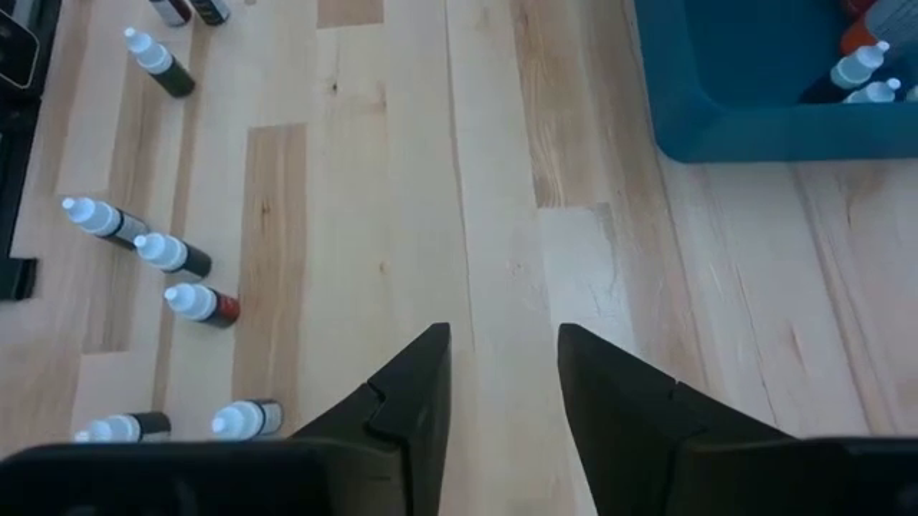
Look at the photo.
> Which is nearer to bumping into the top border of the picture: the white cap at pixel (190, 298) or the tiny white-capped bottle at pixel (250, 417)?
the white cap
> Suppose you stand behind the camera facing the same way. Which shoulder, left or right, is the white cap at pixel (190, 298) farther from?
right
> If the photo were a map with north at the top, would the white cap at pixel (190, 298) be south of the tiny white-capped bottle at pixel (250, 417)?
no
